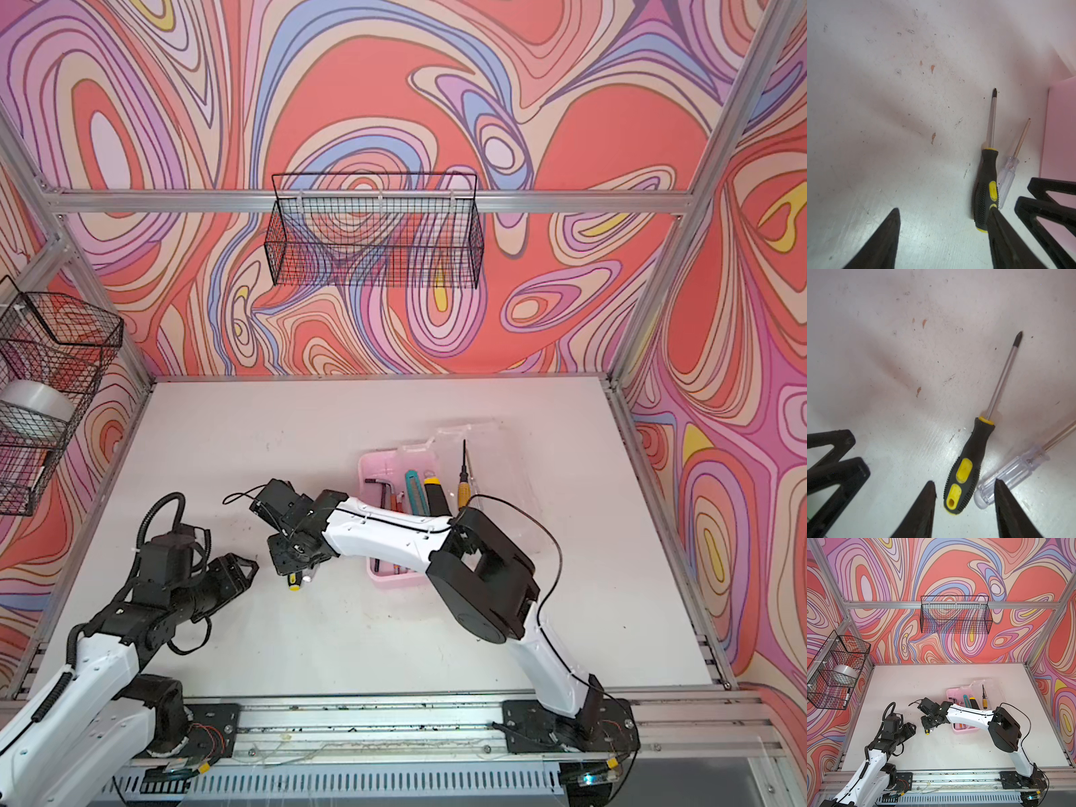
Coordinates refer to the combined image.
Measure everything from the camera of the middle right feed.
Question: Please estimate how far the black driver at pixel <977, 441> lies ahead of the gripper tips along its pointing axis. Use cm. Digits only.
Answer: 3.9

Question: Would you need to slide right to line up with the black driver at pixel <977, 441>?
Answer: Yes

